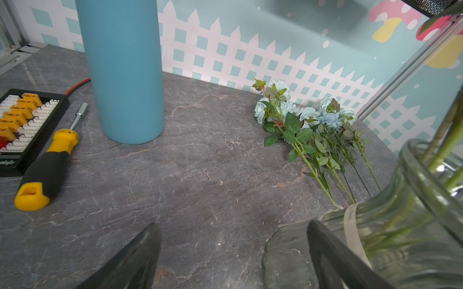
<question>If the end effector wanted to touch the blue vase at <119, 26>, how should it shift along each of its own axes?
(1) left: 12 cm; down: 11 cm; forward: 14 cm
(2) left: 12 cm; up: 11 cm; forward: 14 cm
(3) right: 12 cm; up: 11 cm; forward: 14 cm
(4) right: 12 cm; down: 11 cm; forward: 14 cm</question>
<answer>(2)</answer>
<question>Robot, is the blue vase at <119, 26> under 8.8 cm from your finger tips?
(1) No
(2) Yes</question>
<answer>(1)</answer>
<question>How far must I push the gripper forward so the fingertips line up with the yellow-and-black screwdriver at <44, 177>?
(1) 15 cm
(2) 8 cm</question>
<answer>(2)</answer>
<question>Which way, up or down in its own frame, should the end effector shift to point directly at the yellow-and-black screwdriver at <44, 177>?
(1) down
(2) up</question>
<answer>(1)</answer>
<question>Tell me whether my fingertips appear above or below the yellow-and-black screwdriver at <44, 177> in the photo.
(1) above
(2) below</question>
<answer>(2)</answer>
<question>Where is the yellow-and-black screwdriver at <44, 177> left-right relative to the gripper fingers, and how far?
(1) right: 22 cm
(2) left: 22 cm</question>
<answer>(2)</answer>
